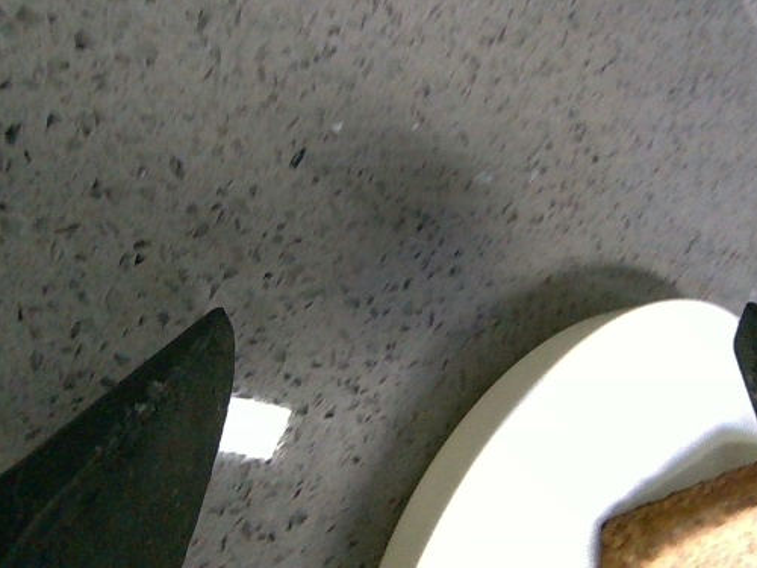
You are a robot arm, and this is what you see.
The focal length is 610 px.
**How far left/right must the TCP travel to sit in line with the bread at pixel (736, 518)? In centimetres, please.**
Close to 8.6cm to the right.

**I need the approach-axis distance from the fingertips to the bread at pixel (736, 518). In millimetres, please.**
About 32mm.

